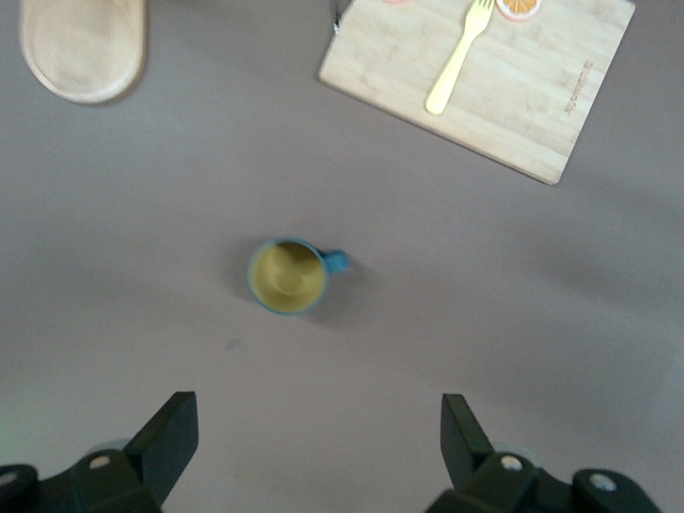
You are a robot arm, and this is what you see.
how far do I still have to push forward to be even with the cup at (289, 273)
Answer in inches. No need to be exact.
14
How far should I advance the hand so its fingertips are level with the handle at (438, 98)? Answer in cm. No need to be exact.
36
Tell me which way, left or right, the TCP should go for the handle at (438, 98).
right
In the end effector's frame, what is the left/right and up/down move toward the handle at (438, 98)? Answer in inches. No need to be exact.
right: 5 / up: 9
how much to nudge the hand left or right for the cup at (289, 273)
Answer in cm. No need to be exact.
left: 6
